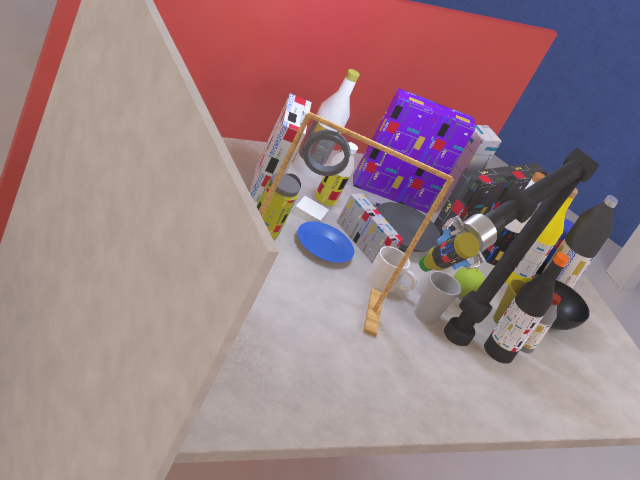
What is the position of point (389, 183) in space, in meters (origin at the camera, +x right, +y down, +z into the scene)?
(0.179, -0.146, 3.139)

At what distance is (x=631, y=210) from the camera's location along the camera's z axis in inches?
202.87

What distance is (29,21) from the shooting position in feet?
15.390

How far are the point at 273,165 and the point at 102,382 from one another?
701 mm

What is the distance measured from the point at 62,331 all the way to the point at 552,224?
1.199 m

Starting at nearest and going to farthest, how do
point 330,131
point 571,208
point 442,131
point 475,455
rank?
point 330,131 → point 442,131 → point 475,455 → point 571,208

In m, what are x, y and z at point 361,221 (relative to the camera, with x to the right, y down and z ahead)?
(0.099, -0.044, 2.919)

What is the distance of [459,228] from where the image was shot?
237.2cm

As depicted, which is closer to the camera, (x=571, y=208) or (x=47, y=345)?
(x=47, y=345)

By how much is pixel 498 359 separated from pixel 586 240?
41.7cm

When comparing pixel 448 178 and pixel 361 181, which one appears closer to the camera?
pixel 448 178

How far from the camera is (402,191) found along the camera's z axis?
3.153m

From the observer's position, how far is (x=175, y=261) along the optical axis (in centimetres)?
217.9

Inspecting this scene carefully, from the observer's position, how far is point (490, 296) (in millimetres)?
2729

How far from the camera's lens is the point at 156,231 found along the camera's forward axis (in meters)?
2.257

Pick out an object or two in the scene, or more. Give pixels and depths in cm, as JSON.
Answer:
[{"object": "plate", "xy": [325, 242], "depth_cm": 288.8}, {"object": "cup", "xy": [436, 296], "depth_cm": 275.1}]

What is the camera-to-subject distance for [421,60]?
10.901ft

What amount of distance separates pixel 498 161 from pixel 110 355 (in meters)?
3.263
